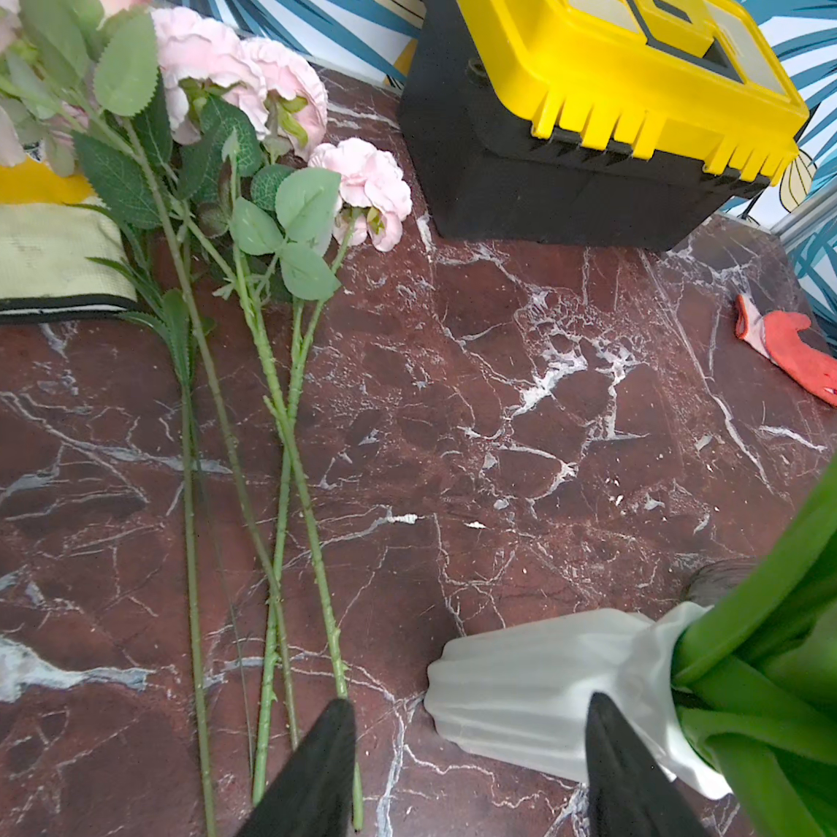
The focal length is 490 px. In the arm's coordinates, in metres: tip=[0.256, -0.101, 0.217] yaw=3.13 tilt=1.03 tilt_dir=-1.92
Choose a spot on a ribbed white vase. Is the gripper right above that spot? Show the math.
Ribbed white vase: pixel (528, 706)
Going straight down, the gripper lands at: (280, 711)
Error right in the picture: about 0.083 m
Error up in the picture: about 0.002 m
Picture right, in the arm's axes = (cos(yaw), sin(yaw)) = (cos(3.13), sin(3.13)) = (-1.000, 0.012)
Picture up, in the arm's axes = (-sin(yaw), cos(yaw)) = (-0.012, -1.000)
Move = error right * picture right + error up * picture up = 0.083 * (-1.000, 0.012) + 0.002 * (-0.012, -1.000) = (-0.083, -0.001) m
Target = tip + move = (0.256, -0.101) + (-0.083, -0.001) = (0.173, -0.102) m
Distance to move = sqrt((-0.083)^2 + (-0.001)^2) = 0.083 m
Lined up (within 0.02 m)? 0.083 >= 0.02, so no
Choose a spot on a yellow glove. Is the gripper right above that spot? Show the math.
Yellow glove: pixel (19, 250)
Going straight down, the gripper lands at: (280, 711)
Error right in the picture: about -0.172 m
Error up in the picture: about 0.207 m
Picture right, in the arm's axes = (cos(yaw), sin(yaw)) = (cos(3.13), sin(3.13)) = (-1.000, 0.012)
Picture up, in the arm's axes = (-sin(yaw), cos(yaw)) = (-0.012, -1.000)
Move = error right * picture right + error up * picture up = -0.172 * (-1.000, 0.012) + 0.207 * (-0.012, -1.000) = (0.170, -0.209) m
Target = tip + move = (0.256, -0.101) + (0.170, -0.209) = (0.426, -0.310) m
Distance to move = sqrt(0.170^2 + (-0.209)^2) = 0.269 m
Lined up (within 0.02 m)? 0.269 >= 0.02, so no
